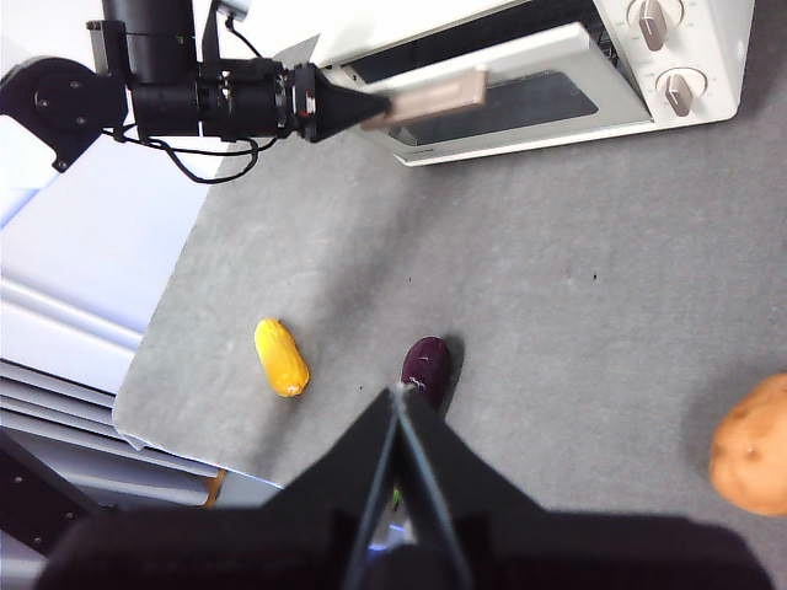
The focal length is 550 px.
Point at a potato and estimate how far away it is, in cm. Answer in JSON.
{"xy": [751, 449], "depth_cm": 33.4}
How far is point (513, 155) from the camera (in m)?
0.629
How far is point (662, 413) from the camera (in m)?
0.426
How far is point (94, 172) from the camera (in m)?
1.398
